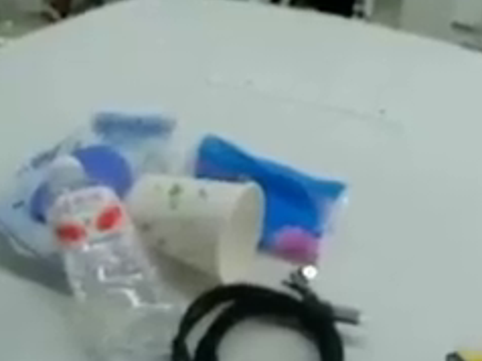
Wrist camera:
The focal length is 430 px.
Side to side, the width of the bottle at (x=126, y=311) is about 5.2 cm.
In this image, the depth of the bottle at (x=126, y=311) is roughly 23.2 cm.
